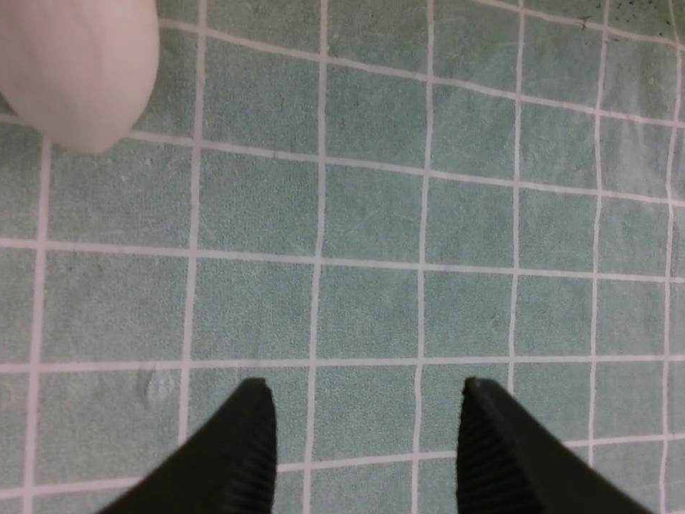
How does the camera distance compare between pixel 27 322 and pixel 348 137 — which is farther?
pixel 348 137

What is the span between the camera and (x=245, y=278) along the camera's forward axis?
0.239 m

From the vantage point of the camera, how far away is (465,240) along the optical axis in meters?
0.278

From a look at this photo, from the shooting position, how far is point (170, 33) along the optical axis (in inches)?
9.06

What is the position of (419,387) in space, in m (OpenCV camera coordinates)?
(0.032, 0.054, 0.268)

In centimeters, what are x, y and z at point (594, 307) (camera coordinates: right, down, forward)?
(12.1, 2.4, 30.6)

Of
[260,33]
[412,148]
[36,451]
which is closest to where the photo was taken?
[36,451]

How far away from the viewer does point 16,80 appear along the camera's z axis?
0.182 meters

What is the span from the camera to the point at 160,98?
8.99 inches

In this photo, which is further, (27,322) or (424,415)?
(424,415)

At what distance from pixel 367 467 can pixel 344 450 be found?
0.043 ft

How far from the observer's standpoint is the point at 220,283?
23.5cm

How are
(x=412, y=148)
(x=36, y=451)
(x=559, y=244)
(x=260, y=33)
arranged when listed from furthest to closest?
(x=559, y=244), (x=412, y=148), (x=260, y=33), (x=36, y=451)

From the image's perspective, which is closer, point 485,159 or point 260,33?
point 260,33

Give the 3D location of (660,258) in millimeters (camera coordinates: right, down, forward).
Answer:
(161, 1, 324)

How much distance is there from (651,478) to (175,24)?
0.300 meters

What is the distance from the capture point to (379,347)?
26.1cm

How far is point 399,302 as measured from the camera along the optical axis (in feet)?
0.868

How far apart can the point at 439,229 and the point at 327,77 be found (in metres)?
0.078

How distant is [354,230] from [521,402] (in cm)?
11.3

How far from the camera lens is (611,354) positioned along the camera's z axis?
310 millimetres

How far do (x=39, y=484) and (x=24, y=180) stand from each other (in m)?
0.098

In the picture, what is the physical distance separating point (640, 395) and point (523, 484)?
0.269 meters
